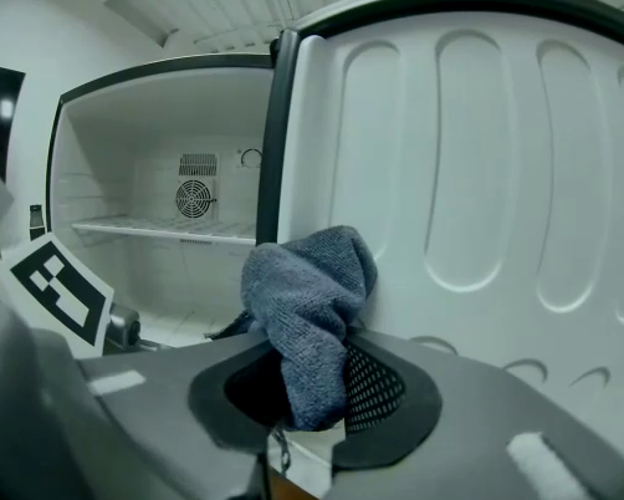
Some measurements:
true distance the inner shelf seen at x=154, y=228 to the spot at x=151, y=200 = 19.3 cm
the spot at x=388, y=88 distance from lens = 8.2 cm
more distant: the inner shelf seen at x=154, y=228 or the spot at x=293, y=389 = the inner shelf seen at x=154, y=228
range to the spot at x=151, y=200 = 35.0 cm
the cloth seen at x=311, y=292 z-depth = 8.6 cm
est. distance the spot at x=368, y=67 to the spot at x=388, y=88 = 2.3 cm
the spot at x=368, y=67 camera distance = 8.5 cm
viewer distance to the spot at x=214, y=167 = 35.4 cm
